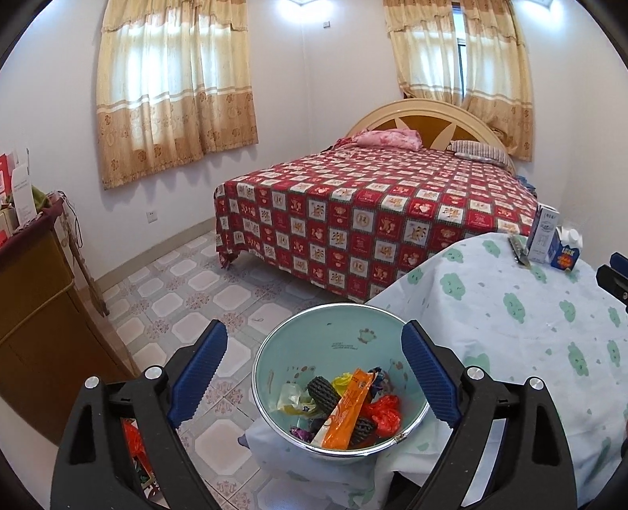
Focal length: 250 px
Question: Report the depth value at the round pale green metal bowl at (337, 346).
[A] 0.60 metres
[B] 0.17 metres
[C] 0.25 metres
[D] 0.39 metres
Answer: [D] 0.39 metres

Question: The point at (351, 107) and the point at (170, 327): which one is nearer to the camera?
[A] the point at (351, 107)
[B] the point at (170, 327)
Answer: [B] the point at (170, 327)

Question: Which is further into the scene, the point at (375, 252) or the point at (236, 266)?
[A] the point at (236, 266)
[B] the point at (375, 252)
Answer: [A] the point at (236, 266)

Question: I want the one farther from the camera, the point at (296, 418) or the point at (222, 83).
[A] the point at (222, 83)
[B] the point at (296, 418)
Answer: [A] the point at (222, 83)

